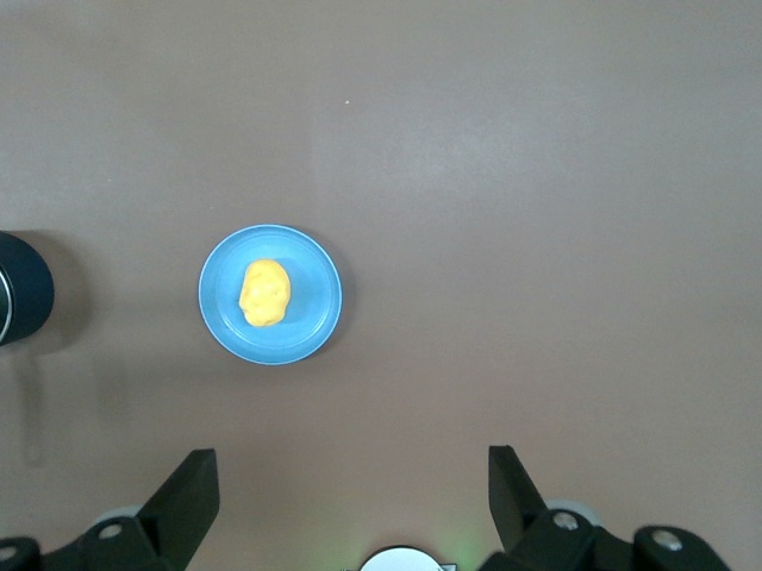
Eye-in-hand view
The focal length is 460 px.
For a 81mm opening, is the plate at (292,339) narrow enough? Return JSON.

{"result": false}

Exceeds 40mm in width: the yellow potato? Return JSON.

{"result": true}

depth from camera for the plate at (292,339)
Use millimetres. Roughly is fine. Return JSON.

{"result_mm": 667}

